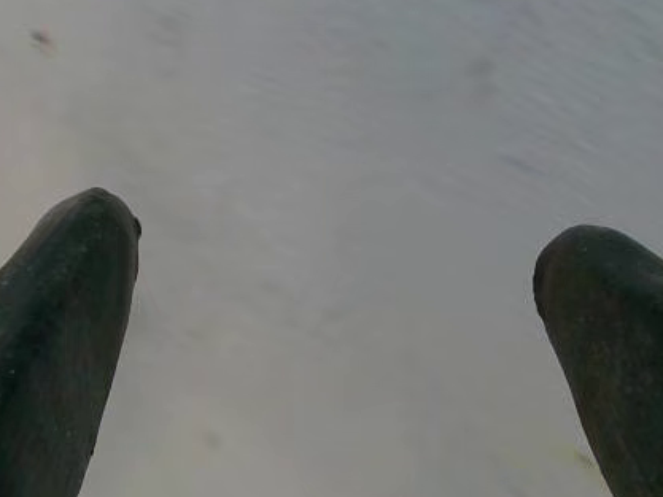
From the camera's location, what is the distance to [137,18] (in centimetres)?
28.5

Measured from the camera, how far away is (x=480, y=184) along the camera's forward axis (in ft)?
0.73

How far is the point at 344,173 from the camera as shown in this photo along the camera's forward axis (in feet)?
0.84

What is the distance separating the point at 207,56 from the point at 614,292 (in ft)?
0.74

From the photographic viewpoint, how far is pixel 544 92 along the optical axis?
19.6 centimetres

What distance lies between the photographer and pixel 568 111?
194mm

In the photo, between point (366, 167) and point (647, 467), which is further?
point (366, 167)

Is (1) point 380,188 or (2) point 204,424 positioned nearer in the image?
(1) point 380,188

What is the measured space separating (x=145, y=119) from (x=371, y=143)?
0.13 meters

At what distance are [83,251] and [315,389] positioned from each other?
0.27m

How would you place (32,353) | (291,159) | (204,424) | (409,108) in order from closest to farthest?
(32,353) → (409,108) → (291,159) → (204,424)

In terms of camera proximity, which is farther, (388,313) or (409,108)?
(388,313)

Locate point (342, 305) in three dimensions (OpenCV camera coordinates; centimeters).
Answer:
(0.5, 2.6, 29.4)

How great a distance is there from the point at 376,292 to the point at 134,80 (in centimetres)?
15.6

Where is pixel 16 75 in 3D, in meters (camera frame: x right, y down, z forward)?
(-0.189, -0.104, 0.375)

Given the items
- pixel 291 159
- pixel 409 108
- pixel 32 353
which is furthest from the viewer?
pixel 291 159

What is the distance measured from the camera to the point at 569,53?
0.19 metres

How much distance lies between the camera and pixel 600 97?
0.19 m

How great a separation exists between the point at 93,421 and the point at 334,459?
0.940 ft

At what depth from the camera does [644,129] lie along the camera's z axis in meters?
0.18

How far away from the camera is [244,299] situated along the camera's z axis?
1.103 ft

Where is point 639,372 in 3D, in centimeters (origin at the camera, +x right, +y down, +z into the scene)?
(3.6, 1.4, 7.7)

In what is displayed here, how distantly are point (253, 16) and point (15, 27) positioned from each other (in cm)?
18.7
